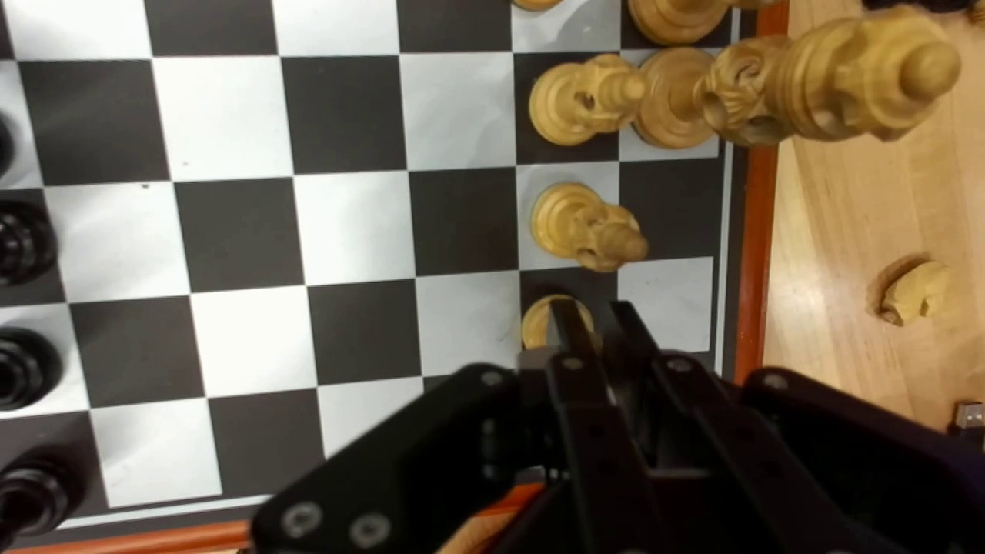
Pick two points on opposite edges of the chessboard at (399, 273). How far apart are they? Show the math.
True size ≈ 25.7 cm
Endpoints: (46, 273), (737, 273)
Size in pixels = 737 - 46 = 691 px
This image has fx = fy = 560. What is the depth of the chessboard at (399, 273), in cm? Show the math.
Depth = focal length · true size / size in pixels = 560 · 25.7 / 691 = 20.8 cm
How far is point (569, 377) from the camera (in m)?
0.121
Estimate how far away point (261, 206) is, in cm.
20.0
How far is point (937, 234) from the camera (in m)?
0.268
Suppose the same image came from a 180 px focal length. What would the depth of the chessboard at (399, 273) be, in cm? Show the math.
Depth = focal length · true size / size in pixels = 180 · 25.7 / 691 = 6.7 cm
